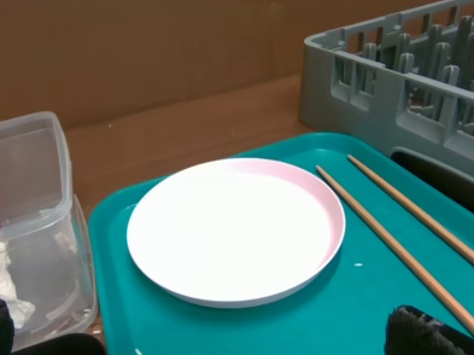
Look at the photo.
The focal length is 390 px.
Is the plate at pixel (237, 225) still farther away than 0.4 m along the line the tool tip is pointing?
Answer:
no
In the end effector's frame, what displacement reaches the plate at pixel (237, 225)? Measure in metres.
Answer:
0.032 m right; 0.116 m down; 0.227 m forward
